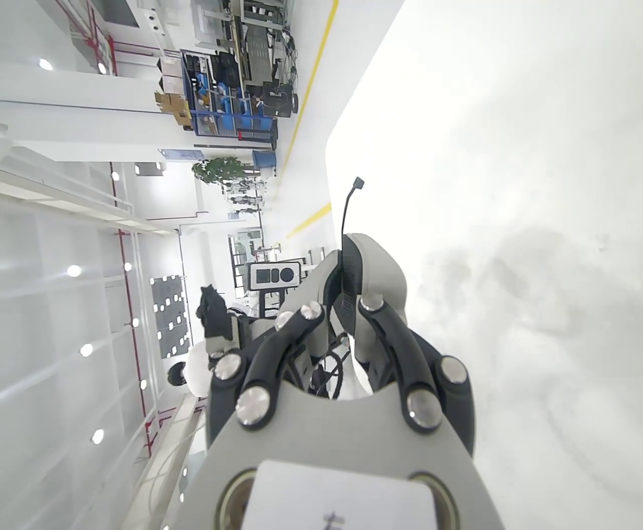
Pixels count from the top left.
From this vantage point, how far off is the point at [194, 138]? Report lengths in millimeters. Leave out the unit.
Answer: 4127
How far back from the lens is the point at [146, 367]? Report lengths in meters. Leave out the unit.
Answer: 5.54
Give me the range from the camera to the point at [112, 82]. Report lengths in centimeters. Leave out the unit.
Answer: 373
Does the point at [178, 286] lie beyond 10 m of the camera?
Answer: no
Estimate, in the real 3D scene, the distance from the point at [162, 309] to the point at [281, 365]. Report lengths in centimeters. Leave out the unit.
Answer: 749
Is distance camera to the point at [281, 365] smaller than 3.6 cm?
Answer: no
